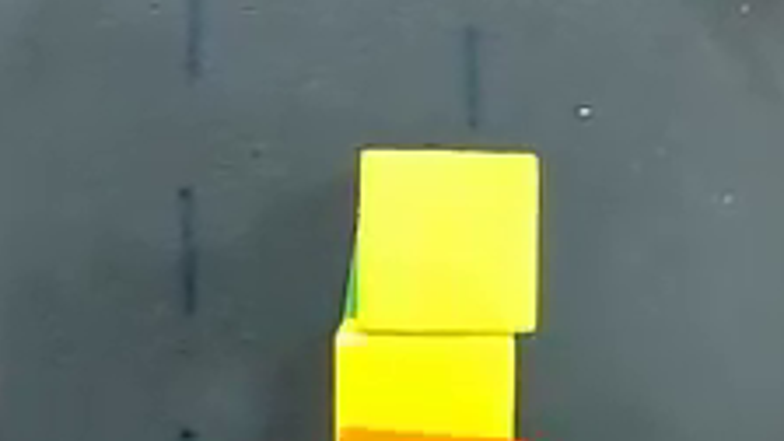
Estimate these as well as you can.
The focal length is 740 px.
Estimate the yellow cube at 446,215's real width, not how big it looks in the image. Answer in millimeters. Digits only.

30

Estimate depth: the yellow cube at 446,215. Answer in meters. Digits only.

0.123

